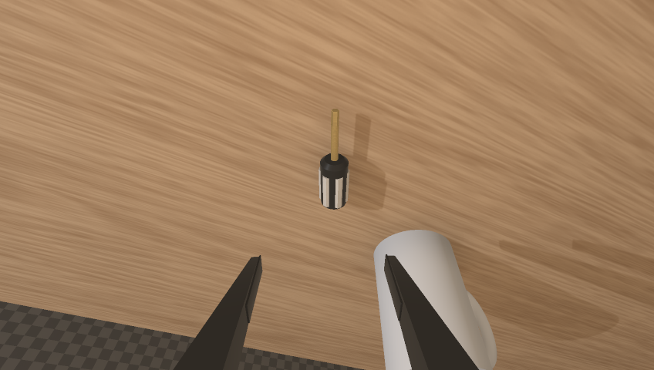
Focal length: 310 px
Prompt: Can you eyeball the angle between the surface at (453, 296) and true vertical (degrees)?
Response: 0

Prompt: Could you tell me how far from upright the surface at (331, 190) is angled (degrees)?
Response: 84

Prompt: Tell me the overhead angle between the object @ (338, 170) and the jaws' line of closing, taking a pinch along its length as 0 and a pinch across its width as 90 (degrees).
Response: 89

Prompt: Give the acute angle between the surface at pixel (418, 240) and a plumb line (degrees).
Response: 0

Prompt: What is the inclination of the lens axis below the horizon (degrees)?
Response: 47

